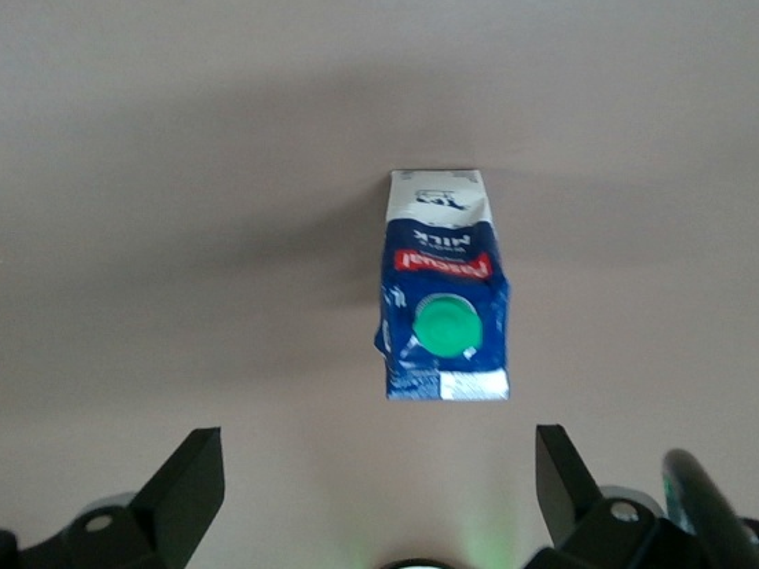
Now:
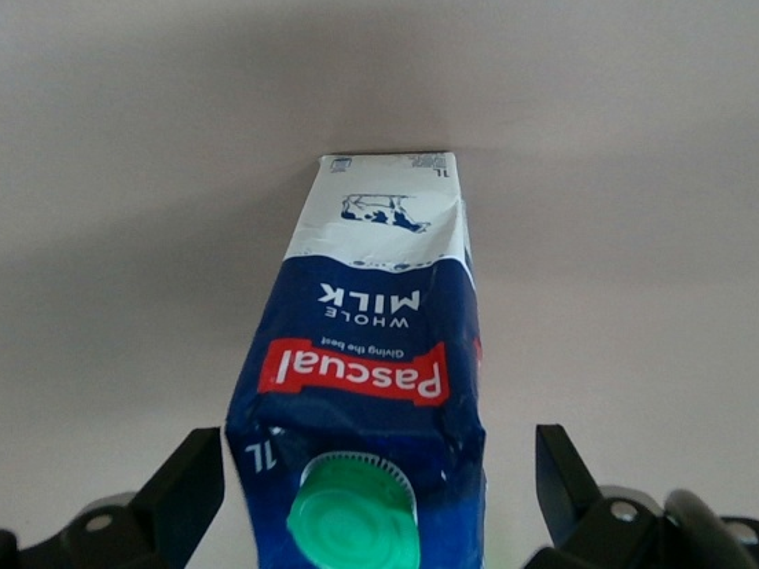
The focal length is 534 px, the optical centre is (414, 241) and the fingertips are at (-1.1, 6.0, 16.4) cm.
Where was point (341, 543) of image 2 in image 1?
[440, 336]
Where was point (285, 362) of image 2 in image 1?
[406, 258]
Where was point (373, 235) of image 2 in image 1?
[437, 211]
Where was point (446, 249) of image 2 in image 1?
[481, 217]
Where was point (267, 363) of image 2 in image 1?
[396, 258]
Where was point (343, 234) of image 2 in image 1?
[419, 209]
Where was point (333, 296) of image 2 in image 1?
[421, 236]
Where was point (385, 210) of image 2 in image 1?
[442, 198]
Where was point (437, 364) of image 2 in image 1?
[483, 262]
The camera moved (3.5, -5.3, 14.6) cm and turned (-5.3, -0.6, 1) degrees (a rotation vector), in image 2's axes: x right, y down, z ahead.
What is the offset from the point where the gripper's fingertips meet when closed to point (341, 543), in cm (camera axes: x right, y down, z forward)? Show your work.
In image 1: (440, 336)
Lens distortion: small
Without the rotation = (440, 336) rotated by (5.3, 0.6, -1) degrees = (446, 285)
Shift in y = 285 − 543 = -258 px
Pixels from centre = 285 − 241 = 44 px
Depth = (focal length × move down − pixels from centre × move ahead) ÷ shift = (534 × (-5.3) − 44 × 14.6) ÷ (-258) = (-2830.2 − 642.4) ÷ (-258) = -3472.6 ÷ (-258) = 13.5 cm
Right of the camera = (x − centre x) × depth ÷ focal length = (341 − 414) × 13.5 ÷ 534 = -1.8 cm
Down from the camera = (y − centre y) × depth ÷ focal length = (543 − 241) × 13.5 ÷ 534 = 7.6 cm
From the fingertips = (right, down, depth) − fingertips = (-1.8, 7.6, 13.5) − (-1.1, 6.0, 16.4) = (-0.7, 1.6, -2.9) cm
Between the fingers? maybe
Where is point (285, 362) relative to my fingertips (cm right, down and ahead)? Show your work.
In image 1: (406, 258)
Lens distortion: small
Without the rotation = (406, 258) rotated by (5.3, 0.6, -1) degrees = (411, 209)
Shift in y = 209 − 362 = -153 px
Pixels from centre = 209 − 241 = -32 px
Depth = (focal length × move down − pixels from centre × move ahead) ÷ shift = (534 × (-5.3) − (-32) × 14.6) ÷ (-153) = (-2830.2 − (-467.2)) ÷ (-153) = -2363 ÷ (-153) = 15.4 cm
Right of the camera = (x − centre x) × depth ÷ focal length = (285 − 414) × 15.4 ÷ 534 = -3.7 cm
Down from the camera = (y − centre y) × depth ÷ focal length = (362 − 241) × 15.4 ÷ 534 = 3.5 cm
From the fingertips = (right, down, depth) − fingertips = (-3.7, 3.5, 15.4) − (-1.1, 6.0, 16.4) = (-2.6, -2.5, -1.0) cm
Between the fingers? no
